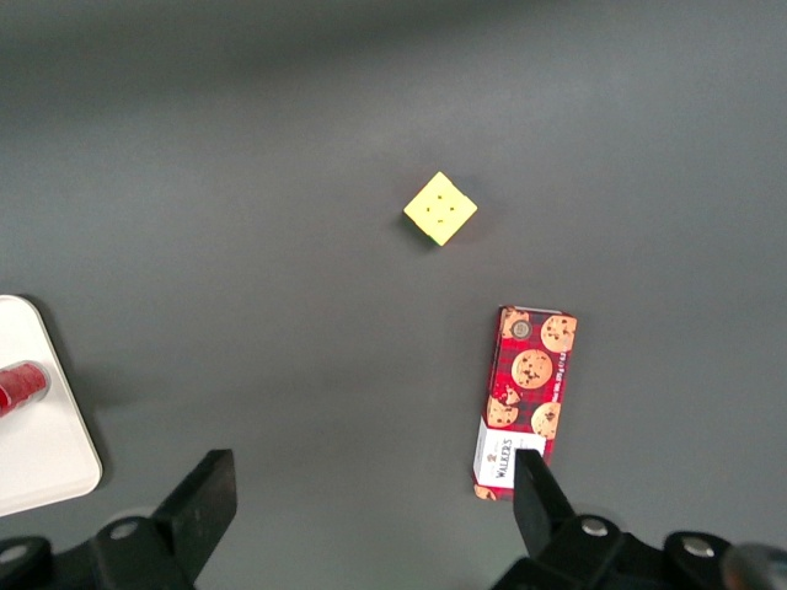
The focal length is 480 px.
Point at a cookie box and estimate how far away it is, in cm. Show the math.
Position in the image: (534, 338)
Edges: (507, 498), (539, 309)
Span in the image = sqrt((539 - 507)**2 + (498 - 309)**2) = 192 px
Physical span ~ 23.7 cm
Depth = focal length * physical span / span in the image = 480 * 23.7 / 192 = 59.2 cm
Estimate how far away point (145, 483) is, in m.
0.61
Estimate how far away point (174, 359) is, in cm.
58.0
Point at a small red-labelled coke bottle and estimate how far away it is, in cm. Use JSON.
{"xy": [22, 380], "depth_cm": 54.5}
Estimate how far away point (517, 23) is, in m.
0.52
